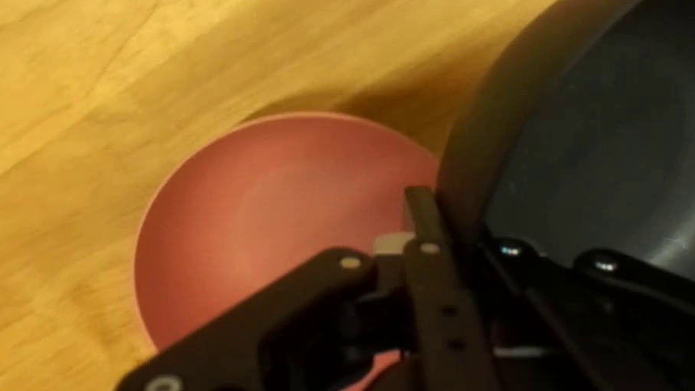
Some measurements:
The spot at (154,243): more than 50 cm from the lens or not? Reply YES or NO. NO.
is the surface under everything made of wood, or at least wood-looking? yes, it looks like wood
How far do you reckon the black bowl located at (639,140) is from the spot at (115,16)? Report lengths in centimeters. 25.5
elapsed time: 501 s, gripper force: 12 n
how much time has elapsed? 501 s
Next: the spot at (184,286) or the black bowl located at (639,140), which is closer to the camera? black bowl located at (639,140)
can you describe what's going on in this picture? a dark gripper is in the foreground, right up against a big dark bowl or pan on the right side. a round pink bowl sits on a light wooden surface next to it. the picture is a bit blurry.
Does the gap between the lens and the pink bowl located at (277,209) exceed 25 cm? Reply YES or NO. YES.
